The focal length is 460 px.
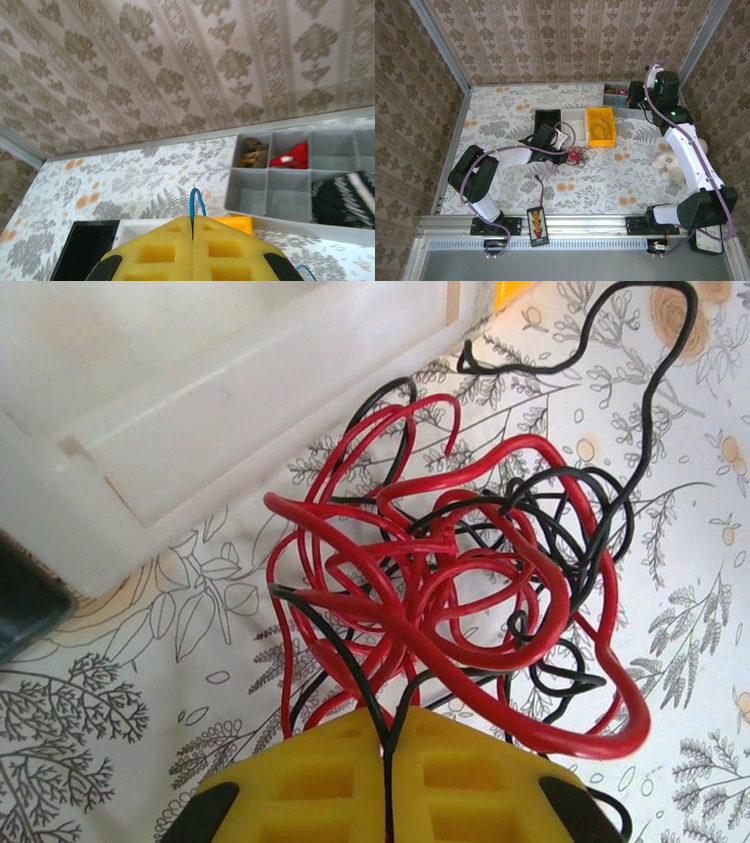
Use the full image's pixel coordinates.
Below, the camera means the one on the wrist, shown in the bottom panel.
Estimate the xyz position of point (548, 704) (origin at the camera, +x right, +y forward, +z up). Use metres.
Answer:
(0.058, 0.155, -0.048)

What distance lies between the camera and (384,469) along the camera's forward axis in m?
0.140

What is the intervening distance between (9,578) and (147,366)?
6.9cm

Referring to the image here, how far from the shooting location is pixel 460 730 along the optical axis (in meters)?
0.078

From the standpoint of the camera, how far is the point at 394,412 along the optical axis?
133 mm

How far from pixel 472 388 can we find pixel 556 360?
44 mm

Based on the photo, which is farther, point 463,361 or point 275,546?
point 463,361

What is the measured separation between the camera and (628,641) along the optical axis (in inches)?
6.81

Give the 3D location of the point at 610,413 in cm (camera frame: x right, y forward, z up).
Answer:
(9.3, 18.3, 6.0)

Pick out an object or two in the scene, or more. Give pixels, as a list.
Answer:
- cables (469, 573)

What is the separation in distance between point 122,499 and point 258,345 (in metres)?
0.036

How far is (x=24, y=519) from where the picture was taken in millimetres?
65

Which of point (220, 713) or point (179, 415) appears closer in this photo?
point (179, 415)

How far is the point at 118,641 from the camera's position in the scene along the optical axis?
0.107m

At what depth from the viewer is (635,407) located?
190mm

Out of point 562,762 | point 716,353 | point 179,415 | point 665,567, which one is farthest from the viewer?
point 716,353

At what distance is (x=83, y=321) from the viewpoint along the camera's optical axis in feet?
0.358

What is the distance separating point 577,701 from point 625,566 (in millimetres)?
57
